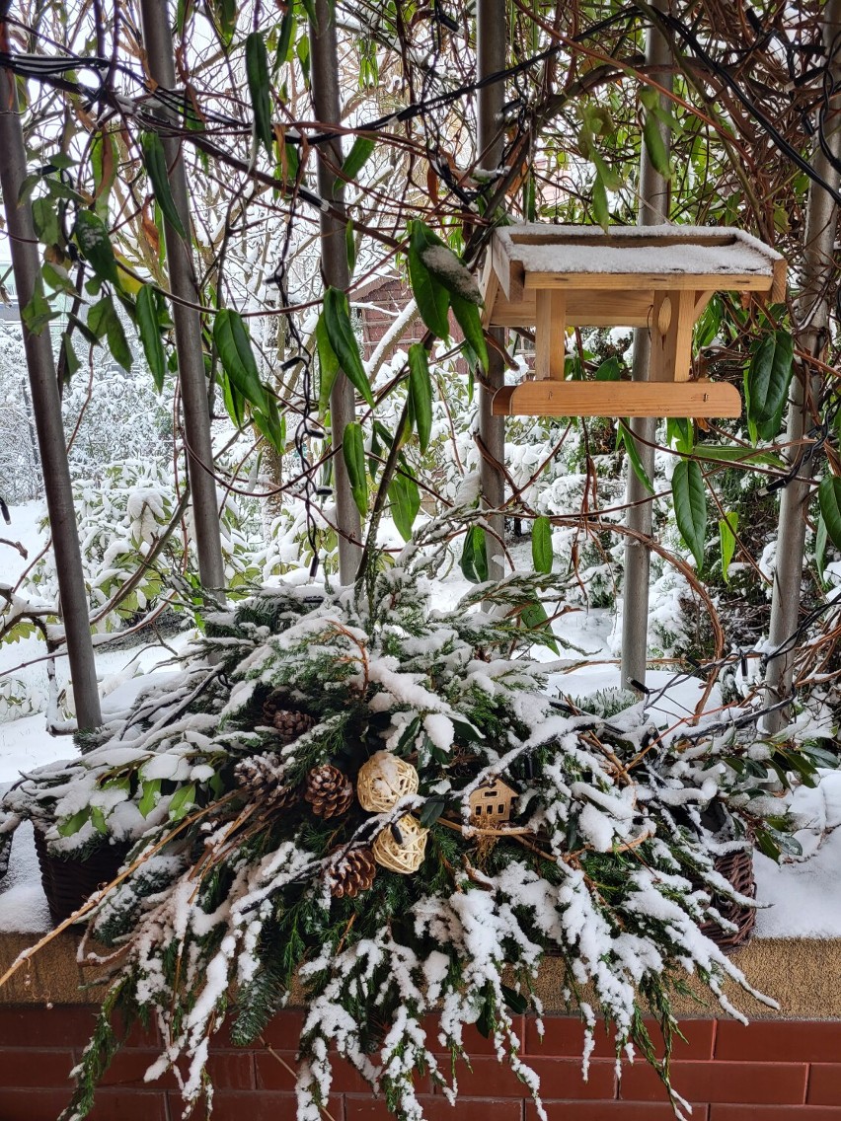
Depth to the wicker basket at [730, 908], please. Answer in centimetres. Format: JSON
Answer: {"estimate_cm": 91.1}
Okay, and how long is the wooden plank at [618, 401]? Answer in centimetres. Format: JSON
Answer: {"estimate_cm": 22.3}
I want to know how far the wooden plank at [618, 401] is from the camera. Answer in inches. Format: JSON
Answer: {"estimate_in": 35.4}
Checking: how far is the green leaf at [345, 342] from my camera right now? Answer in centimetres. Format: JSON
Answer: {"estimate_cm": 89.4}
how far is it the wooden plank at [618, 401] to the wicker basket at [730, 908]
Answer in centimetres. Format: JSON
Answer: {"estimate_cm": 47.8}
